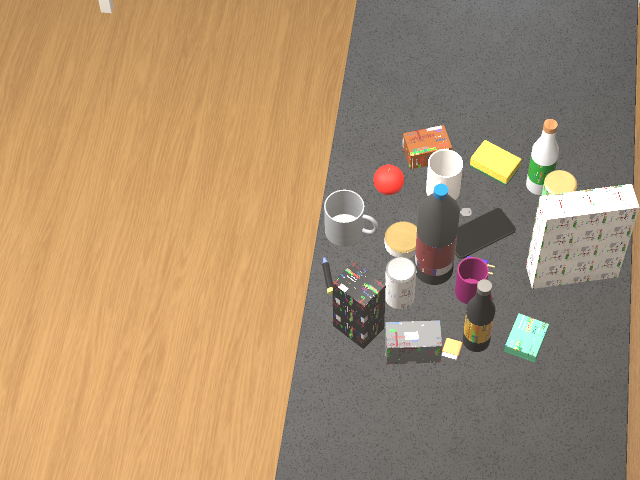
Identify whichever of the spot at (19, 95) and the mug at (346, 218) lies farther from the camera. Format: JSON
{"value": "spot at (19, 95)"}
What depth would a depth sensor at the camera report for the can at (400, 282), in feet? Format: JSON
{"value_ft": 9.8}
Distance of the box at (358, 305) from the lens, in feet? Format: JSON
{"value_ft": 9.5}
